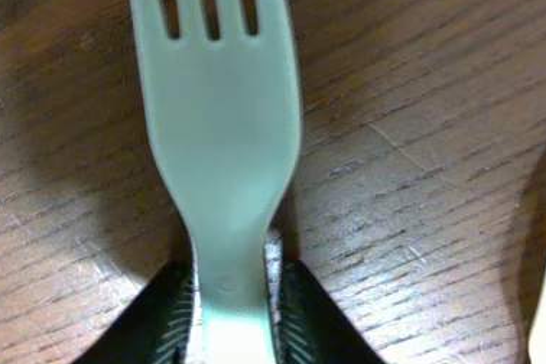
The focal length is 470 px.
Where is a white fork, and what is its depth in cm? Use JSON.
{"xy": [218, 84], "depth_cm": 7.7}
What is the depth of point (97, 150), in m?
0.087
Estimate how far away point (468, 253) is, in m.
0.093
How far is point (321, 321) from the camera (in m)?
0.070
